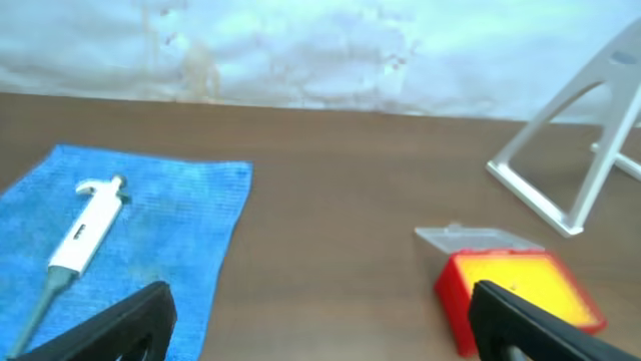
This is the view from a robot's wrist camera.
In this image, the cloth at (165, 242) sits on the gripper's left.
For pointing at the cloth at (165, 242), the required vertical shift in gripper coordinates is down.
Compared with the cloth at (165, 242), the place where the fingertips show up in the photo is lower.
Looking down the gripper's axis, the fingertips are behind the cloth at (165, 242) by 21.9 cm.
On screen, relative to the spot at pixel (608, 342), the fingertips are higher.
